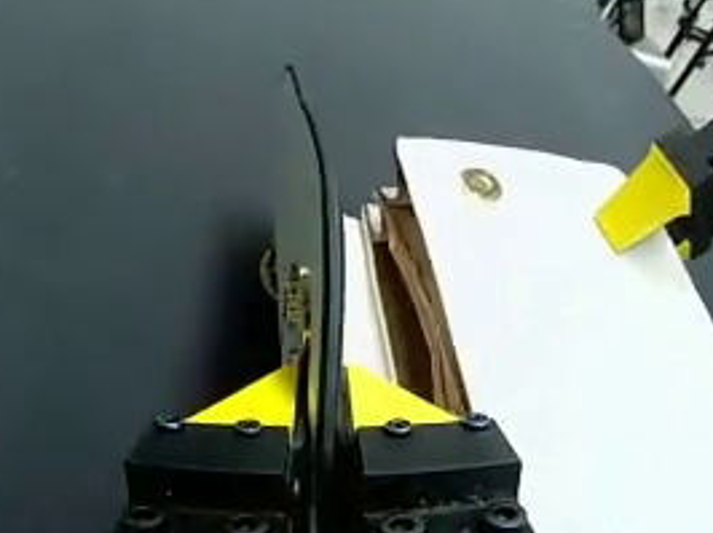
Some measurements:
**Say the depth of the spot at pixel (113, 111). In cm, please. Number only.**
25.5

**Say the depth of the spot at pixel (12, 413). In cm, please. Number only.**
16.3

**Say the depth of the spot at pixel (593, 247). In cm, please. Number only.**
21.2

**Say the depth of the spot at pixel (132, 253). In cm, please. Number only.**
21.5

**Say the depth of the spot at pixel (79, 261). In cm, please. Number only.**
20.5

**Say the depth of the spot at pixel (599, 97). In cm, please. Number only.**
41.0

